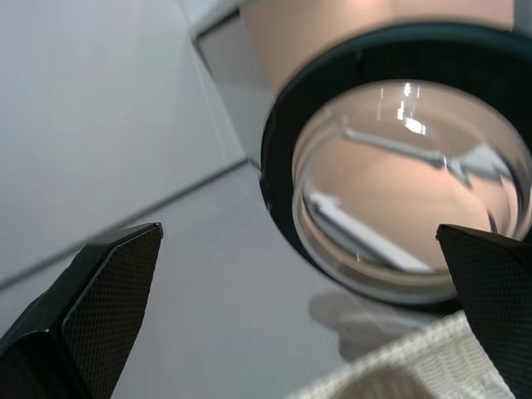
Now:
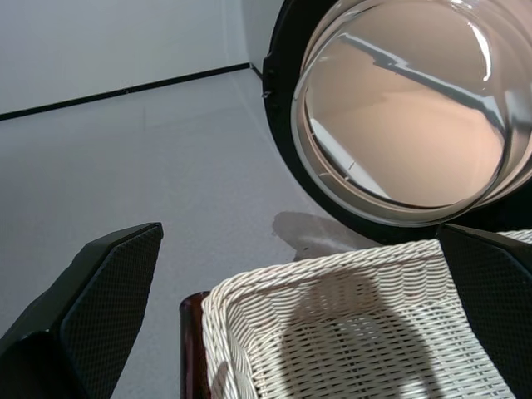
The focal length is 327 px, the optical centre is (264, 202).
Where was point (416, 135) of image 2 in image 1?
[410, 214]
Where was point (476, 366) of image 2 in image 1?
out of view
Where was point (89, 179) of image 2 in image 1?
hidden
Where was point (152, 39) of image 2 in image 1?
[156, 165]
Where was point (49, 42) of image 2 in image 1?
[70, 193]
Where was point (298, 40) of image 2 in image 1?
[282, 160]
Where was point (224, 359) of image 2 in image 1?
out of view
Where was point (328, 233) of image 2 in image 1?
[366, 308]
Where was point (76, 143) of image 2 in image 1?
hidden
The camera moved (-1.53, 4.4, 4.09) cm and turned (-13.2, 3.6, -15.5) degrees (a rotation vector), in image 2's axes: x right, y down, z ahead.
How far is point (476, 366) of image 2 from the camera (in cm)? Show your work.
In image 1: out of view, so can't triangulate
Depth by eye ≈ 26.6 cm
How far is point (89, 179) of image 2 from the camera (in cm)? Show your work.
In image 1: hidden, so can't triangulate
Depth by eye ≈ 114.2 cm
